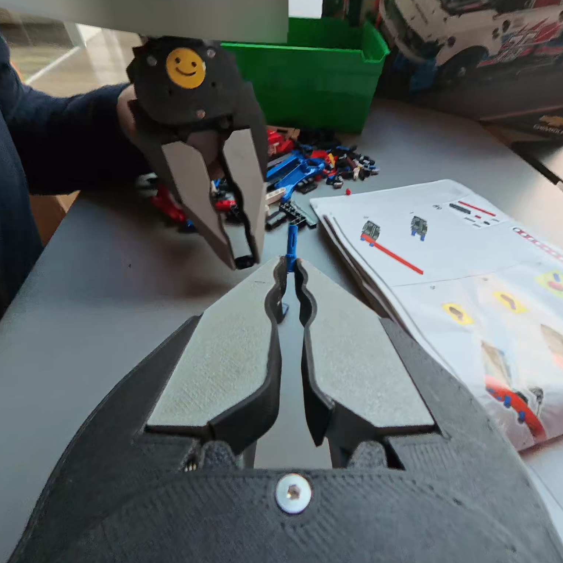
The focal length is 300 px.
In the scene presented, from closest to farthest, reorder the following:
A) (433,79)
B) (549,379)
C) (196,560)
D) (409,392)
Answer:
(196,560)
(409,392)
(549,379)
(433,79)

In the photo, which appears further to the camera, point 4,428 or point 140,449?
point 4,428

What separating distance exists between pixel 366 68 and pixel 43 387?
475 millimetres

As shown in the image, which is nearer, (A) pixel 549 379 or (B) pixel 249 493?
(B) pixel 249 493

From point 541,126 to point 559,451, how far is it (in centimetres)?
51.4

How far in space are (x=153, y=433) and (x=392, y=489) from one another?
4.9cm

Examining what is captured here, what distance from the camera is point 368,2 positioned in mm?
492

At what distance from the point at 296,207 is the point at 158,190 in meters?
0.153

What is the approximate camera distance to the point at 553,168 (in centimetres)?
40.0

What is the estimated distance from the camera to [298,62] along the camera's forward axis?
0.390 metres

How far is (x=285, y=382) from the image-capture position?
20.0cm

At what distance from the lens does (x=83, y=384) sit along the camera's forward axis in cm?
20.0

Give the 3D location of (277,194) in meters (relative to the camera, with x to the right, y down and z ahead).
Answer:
(-0.004, -0.095, 0.330)

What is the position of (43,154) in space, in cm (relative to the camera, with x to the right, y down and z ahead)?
(-24.5, -13.1, 32.1)

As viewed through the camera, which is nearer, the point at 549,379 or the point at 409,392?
the point at 409,392

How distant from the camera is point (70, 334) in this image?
225mm

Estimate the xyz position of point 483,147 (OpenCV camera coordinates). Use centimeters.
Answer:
(30.2, -19.8, 43.6)

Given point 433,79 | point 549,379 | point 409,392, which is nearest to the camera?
point 409,392

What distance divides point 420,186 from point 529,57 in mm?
288

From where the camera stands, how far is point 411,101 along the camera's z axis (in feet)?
1.790

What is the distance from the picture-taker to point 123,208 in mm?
329

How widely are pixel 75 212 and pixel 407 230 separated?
0.346 meters

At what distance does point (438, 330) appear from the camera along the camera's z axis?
19.5 centimetres
